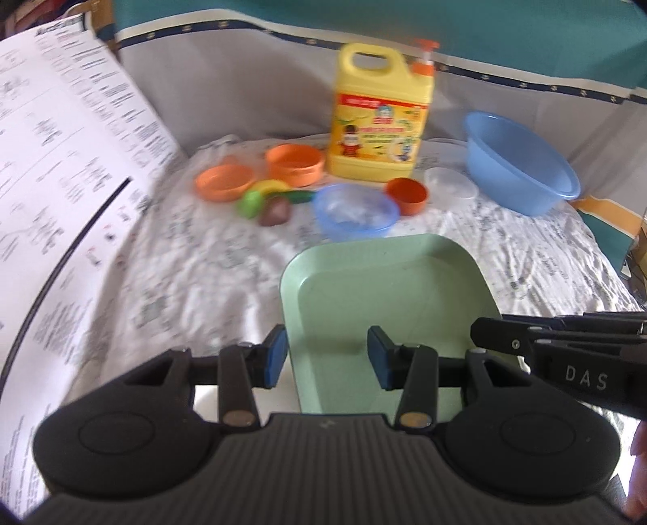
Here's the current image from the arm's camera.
How much distance separates the camera from the orange cup at (407,196)? 44.4 centimeters.
Estimate the camera's range to the pale green square plate at (388,295). 18.5 centimeters.
Can you tell me which is farther away, the large blue basin at (522,162) or the point at (114,364)? The large blue basin at (522,162).
What's the distance to the wrinkled white cloth at (546,250) from the camera position? 41.1 centimeters.
How distant is the wrinkled white cloth at (546,250) from the yellow detergent jug at (382,113)? 35.5 centimeters.
Need the farther of the point at (123,265) and the point at (506,239) from the camera. The point at (506,239).
What's the distance from my viewpoint to the yellow detergent jug at (382,113)? 41.1 centimeters.
